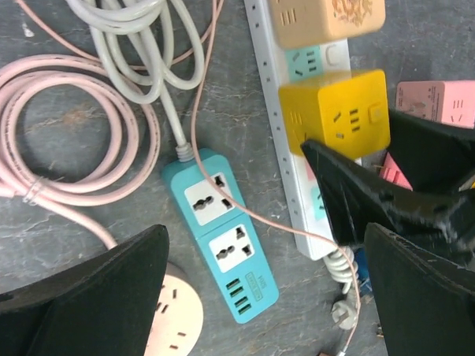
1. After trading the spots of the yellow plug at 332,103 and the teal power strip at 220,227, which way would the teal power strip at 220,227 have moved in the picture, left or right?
Right.
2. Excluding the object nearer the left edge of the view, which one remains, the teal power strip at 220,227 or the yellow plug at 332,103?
The yellow plug.
